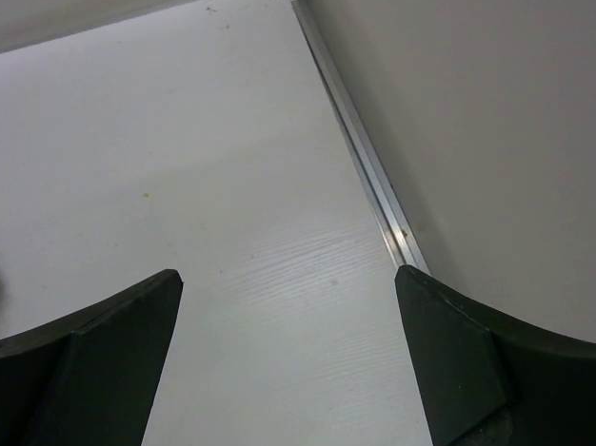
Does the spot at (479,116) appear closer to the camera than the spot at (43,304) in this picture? Yes.
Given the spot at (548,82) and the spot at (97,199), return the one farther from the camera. The spot at (97,199).
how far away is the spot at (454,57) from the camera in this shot 0.297 m.
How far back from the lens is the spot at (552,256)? 0.258 m.
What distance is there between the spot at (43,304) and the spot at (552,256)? 0.480 m.
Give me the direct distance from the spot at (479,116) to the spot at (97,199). 0.408 m.
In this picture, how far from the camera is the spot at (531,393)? 0.062 m.
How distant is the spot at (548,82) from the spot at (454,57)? 0.094 m.
